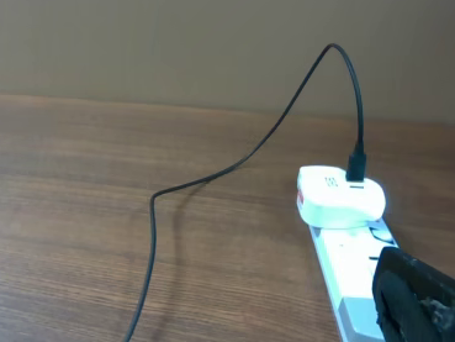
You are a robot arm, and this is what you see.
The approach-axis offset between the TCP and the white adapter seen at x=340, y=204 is 200 mm.
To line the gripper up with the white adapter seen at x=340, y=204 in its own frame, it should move 130 mm to the right and 130 mm down.
